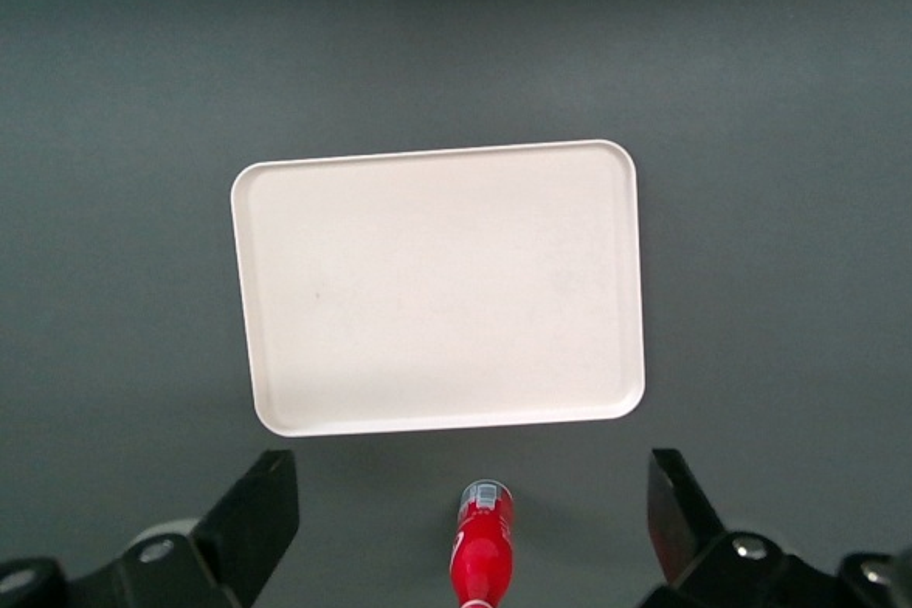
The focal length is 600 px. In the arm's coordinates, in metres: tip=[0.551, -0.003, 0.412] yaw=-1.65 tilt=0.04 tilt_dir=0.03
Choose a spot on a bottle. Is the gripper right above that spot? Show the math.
Bottle: pixel (481, 568)
Going straight down, the gripper lands at: (498, 270)
Gap right in the image ≈ -0.016 m
Gap up in the image ≈ -0.227 m
Image right, in the arm's axes = (cos(yaw), sin(yaw)) = (cos(-1.65), sin(-1.65)) = (-0.079, -0.997)
Image up, in the arm's axes = (-sin(yaw), cos(yaw)) = (0.997, -0.079)
Move = gap right * image right + gap up * image up = -0.016 * (-0.079, -0.997) + (-0.227) * (0.997, -0.079) = (-0.225, 0.034) m
Goal = tip + move = (0.551, -0.003) + (-0.225, 0.034) = (0.326, 0.031) m
Length of the move = sqrt((-0.225)^2 + 0.034^2) = 0.228 m
Lined up (within 0.02 m)? 0.228 >= 0.02, so no
